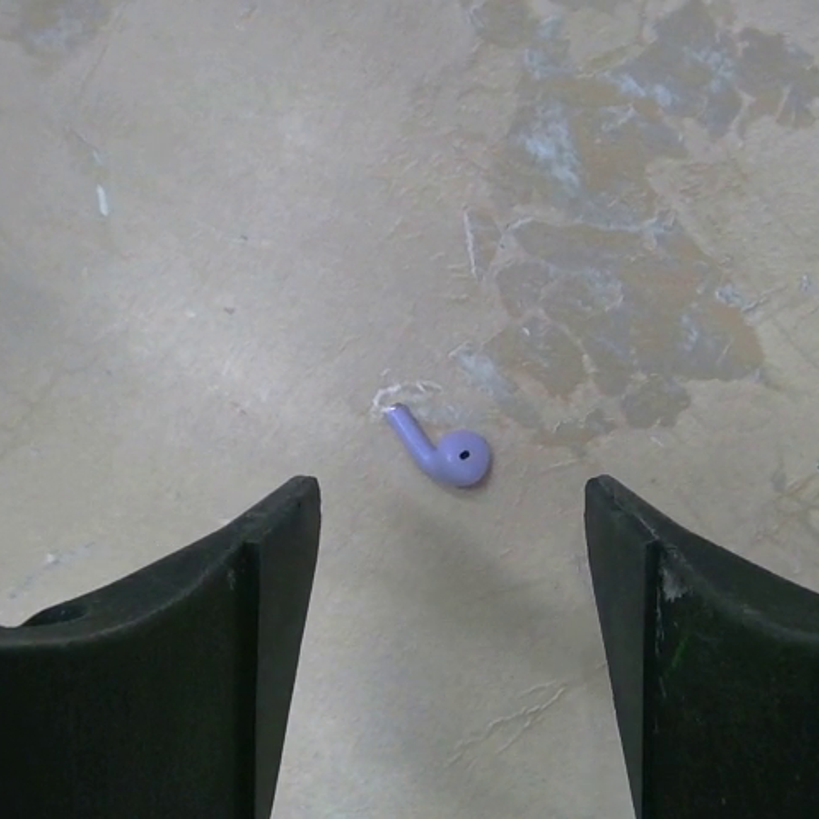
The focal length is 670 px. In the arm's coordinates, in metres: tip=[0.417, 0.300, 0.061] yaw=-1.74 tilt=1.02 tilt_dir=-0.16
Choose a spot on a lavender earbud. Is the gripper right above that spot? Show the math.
Lavender earbud: at (458, 461)
Where the gripper would land: (455, 492)
Gap right in the image ≈ 0.001 m
Gap up in the image ≈ 0.008 m
Image right, in the arm's axes = (cos(yaw), sin(yaw)) = (cos(-1.74), sin(-1.74)) = (-0.168, -0.986)
Image up, in the arm's axes = (-sin(yaw), cos(yaw)) = (0.986, -0.168)
Move = gap right × image right + gap up × image up = 0.001 × (-0.168, -0.986) + 0.008 × (0.986, -0.168) = (0.008, -0.002) m
Goal = tip + move = (0.417, 0.300) + (0.008, -0.002) = (0.425, 0.298) m
Distance to move = √(0.008² + (-0.002)²) = 0.008 m
Lined up (within 0.02 m)? 0.008 < 0.02, so yes
